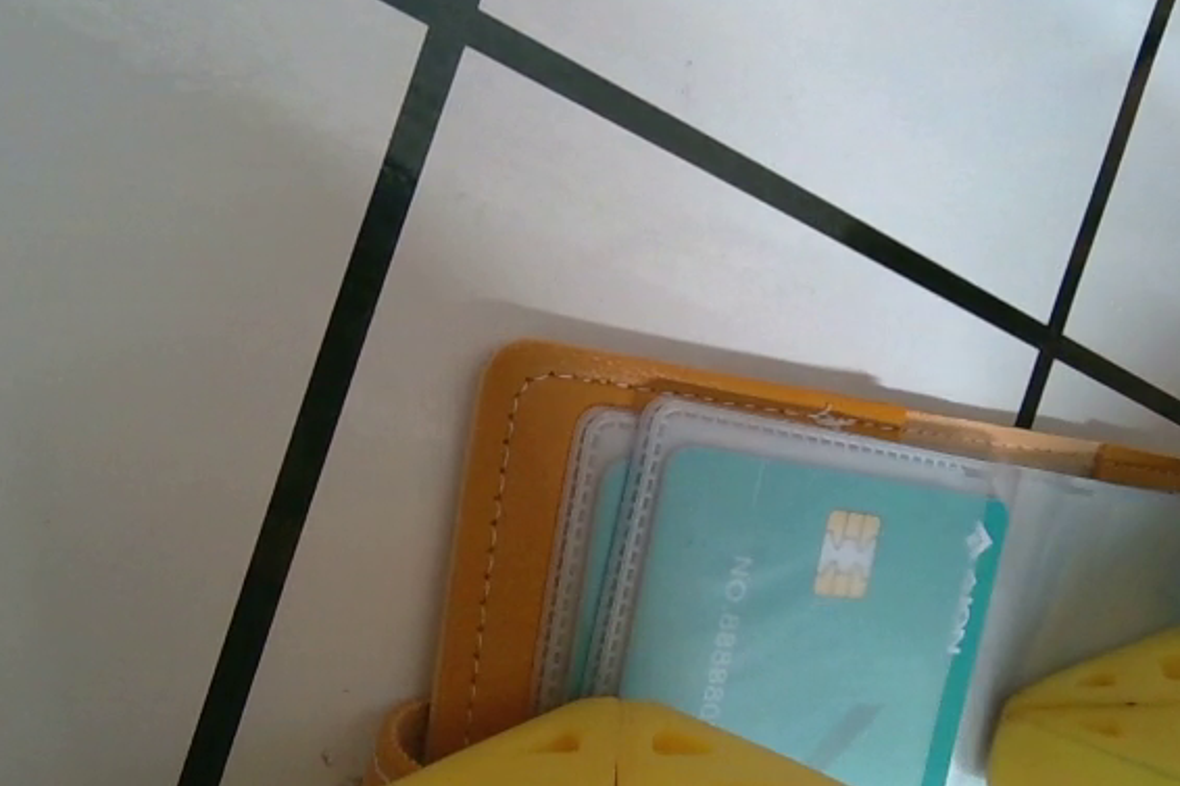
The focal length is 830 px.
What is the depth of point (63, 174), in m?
0.072
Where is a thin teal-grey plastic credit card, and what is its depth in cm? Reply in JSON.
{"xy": [797, 624], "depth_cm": 10.3}
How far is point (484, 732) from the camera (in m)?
0.093
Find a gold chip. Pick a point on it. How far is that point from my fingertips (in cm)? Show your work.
Where the fingertips would meet: at (617, 740), depth ≈ 9.4 cm
Gold chip: at (847, 555), depth ≈ 10.5 cm
Ahead = object depth - fingertip depth = 10.5 - 9.4 = 1.1 cm
Right of the fingertips ≈ 2.9 cm
Down from the fingertips ≈ -2.0 cm
Total distance = √(ahead² + right² + down²) = √(1.1² + 2.9² + (-2.0)²) = 3.7 cm
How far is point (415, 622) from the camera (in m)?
0.091
